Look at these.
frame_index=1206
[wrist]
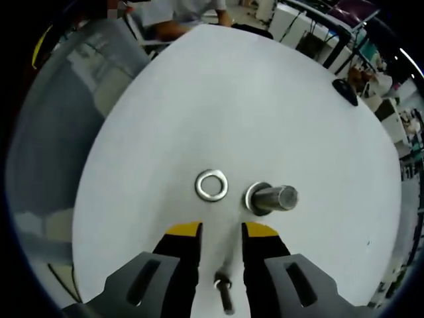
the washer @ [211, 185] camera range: 14.7 cm.
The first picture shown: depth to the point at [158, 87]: 18.0 cm.
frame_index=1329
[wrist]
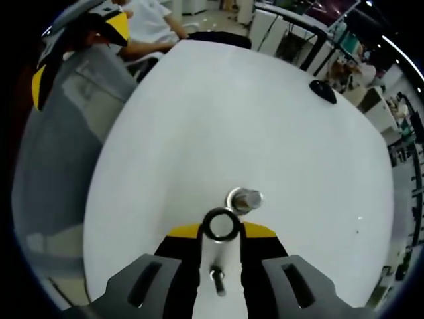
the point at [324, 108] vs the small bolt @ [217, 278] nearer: The small bolt @ [217, 278].
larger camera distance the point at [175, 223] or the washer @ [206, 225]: The point at [175, 223].
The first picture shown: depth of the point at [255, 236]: 8.2 cm.
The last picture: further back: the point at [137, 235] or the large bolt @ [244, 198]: The point at [137, 235].
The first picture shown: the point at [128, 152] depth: 15.0 cm.
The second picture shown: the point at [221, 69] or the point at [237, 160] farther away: The point at [221, 69].
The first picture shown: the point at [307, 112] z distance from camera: 18.9 cm.
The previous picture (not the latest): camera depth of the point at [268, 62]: 21.9 cm.
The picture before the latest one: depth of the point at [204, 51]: 21.4 cm.
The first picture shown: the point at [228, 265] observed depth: 12.3 cm.
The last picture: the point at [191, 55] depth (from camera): 28.1 cm.
